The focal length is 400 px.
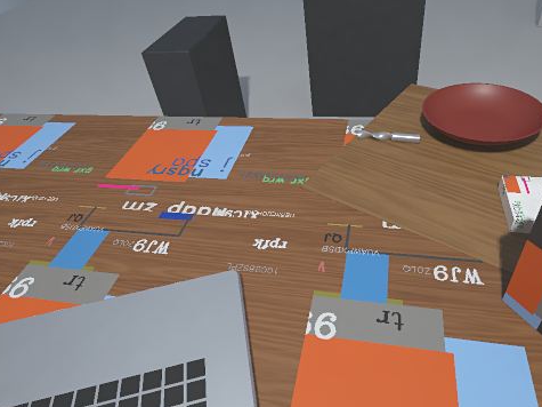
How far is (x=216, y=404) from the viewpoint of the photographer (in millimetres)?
331

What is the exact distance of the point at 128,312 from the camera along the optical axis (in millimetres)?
414

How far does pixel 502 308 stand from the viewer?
364 mm

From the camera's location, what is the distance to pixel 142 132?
719mm

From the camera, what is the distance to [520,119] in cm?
57.0

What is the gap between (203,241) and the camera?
0.491 m

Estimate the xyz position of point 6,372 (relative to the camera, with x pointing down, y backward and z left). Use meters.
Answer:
(0.155, -0.385, 0.243)

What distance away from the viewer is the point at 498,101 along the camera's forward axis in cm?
60.8

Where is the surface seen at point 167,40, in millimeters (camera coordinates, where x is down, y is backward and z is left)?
(-616, -1524, 390)

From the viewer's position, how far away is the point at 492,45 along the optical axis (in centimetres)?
239.8

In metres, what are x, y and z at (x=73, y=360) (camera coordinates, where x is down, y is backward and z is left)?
(0.145, -0.383, 0.182)

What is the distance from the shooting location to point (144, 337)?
1.277 feet
